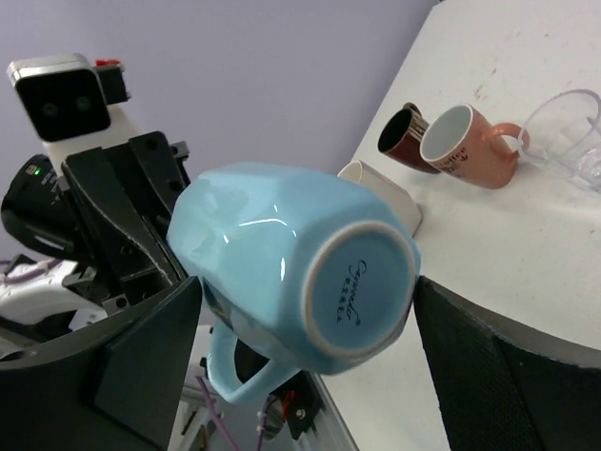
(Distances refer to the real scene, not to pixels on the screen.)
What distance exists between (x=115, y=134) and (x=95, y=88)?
2.8 cm

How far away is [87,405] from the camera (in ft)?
0.24

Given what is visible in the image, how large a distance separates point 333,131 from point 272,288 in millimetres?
752

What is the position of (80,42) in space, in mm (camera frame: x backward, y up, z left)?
(-659, 320, 384)

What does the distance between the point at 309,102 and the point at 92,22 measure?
414 mm

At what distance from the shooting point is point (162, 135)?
0.23 m

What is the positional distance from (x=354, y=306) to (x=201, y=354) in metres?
0.46

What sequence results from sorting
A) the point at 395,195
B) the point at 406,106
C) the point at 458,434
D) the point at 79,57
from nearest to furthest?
the point at 458,434
the point at 79,57
the point at 395,195
the point at 406,106

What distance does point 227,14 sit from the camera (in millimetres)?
711

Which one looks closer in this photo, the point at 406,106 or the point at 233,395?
the point at 233,395

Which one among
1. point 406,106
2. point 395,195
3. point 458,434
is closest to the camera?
point 458,434

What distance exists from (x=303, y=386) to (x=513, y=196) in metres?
0.38

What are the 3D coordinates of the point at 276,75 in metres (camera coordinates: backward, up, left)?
(-0.763, 0.304, 0.048)

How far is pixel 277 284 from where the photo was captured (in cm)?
10.9

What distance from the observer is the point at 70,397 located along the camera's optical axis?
0.222ft

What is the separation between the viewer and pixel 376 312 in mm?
120

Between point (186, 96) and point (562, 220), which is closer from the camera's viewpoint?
point (562, 220)

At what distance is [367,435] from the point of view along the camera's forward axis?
0.41 m

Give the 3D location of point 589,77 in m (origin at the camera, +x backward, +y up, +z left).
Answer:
(-0.360, 0.146, -0.284)

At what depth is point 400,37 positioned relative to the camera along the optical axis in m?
0.81

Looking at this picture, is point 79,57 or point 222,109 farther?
point 222,109

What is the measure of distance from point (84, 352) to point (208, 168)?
73.1 centimetres

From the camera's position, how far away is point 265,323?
113 millimetres
